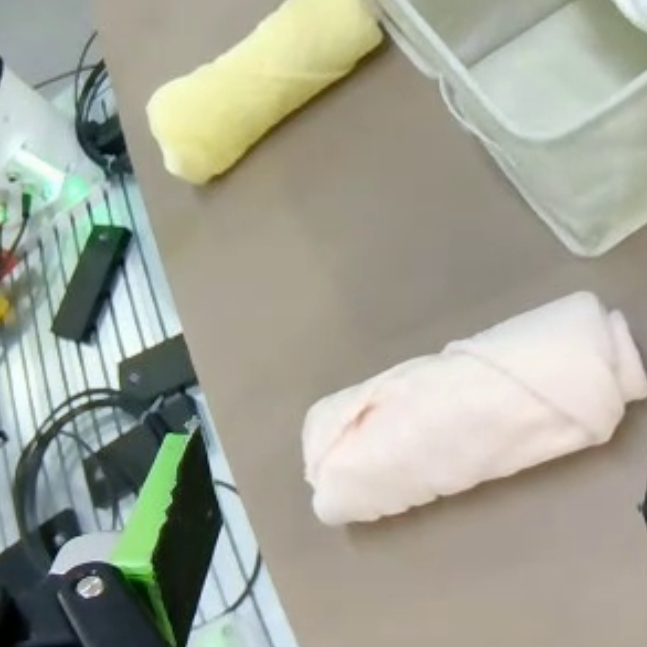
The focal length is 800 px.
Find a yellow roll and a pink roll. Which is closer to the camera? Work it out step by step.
Yellow roll: pixel (208, 113), depth ~ 67.2 cm
Pink roll: pixel (524, 394), depth ~ 44.4 cm
Comparison: 44.4 < 67.2
Closer to the camera: pink roll
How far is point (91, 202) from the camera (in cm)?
100.0
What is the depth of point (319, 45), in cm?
67.2
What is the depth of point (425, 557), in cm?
49.3
